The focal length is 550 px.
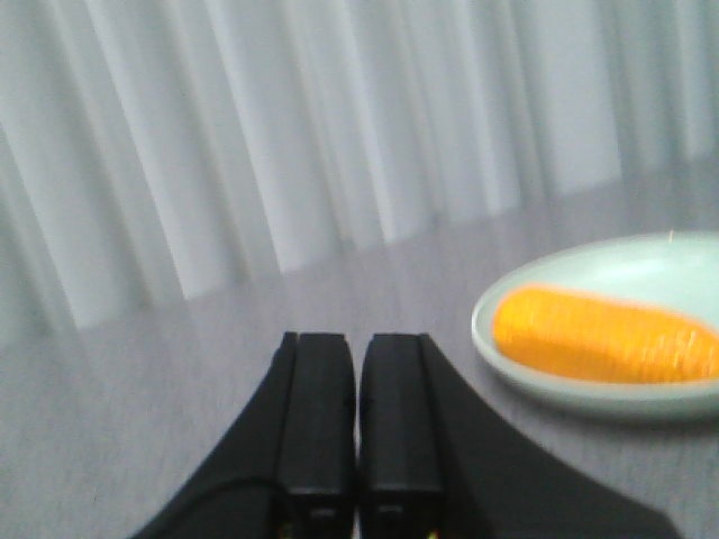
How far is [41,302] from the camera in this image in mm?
744

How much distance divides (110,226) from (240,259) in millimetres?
174

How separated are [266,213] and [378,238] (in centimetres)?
15.1

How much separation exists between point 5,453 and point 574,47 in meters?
0.716

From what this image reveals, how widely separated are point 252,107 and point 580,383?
0.537m

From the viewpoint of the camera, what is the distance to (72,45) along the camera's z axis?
2.213ft

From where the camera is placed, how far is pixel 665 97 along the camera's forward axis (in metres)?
0.711

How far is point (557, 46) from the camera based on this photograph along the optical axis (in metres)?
0.683

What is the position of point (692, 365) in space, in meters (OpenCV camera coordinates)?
(0.157, 0.057, 0.262)

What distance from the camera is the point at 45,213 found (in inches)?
27.74

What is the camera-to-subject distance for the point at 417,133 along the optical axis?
729mm

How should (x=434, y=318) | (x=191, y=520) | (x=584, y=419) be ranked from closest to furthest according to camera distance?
1. (x=191, y=520)
2. (x=584, y=419)
3. (x=434, y=318)

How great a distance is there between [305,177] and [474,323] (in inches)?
16.39

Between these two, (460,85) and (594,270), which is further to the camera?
(460,85)

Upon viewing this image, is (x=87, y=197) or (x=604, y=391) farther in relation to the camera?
(x=87, y=197)

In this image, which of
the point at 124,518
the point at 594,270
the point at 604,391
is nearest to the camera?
the point at 604,391

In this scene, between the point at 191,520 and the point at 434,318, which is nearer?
the point at 191,520

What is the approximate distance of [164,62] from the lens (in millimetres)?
682

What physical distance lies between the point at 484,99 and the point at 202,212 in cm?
39.0

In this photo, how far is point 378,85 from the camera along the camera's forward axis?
0.685 meters

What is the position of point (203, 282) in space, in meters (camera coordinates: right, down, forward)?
(-0.211, 0.051, 0.745)

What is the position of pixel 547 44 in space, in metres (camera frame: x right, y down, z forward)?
(0.232, -0.248, 0.688)

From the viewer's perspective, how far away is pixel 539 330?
0.323 m
